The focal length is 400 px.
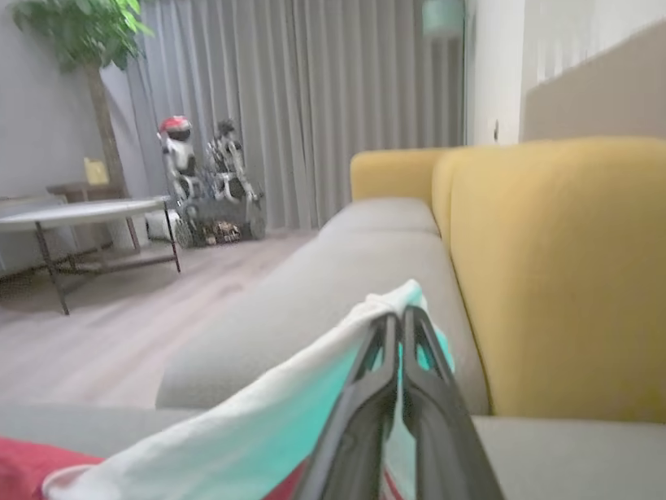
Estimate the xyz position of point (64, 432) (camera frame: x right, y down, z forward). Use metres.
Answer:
(-0.324, 0.221, 0.510)

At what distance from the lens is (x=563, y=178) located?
483mm

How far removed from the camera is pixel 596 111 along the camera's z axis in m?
0.95

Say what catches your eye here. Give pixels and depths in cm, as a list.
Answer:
- round table (80, 210): 224.5 cm

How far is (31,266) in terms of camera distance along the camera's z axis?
102.21 inches

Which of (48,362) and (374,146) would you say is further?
(374,146)

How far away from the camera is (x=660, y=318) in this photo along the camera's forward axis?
0.45 m

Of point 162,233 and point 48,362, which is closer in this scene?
point 48,362

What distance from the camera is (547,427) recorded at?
1.357ft

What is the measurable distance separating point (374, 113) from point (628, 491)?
12.193ft

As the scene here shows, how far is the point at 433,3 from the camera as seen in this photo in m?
3.00

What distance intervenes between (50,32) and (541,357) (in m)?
3.87

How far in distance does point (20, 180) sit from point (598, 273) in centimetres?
348.0

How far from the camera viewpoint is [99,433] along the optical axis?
0.50m

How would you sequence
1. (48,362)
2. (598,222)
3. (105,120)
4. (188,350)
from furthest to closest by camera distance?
1. (105,120)
2. (48,362)
3. (188,350)
4. (598,222)

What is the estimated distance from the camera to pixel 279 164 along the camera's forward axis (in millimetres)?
3977

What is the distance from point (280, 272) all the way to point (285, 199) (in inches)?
115.43

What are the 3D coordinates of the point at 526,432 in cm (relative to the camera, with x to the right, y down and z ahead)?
(21.5, 20.5, 40.5)
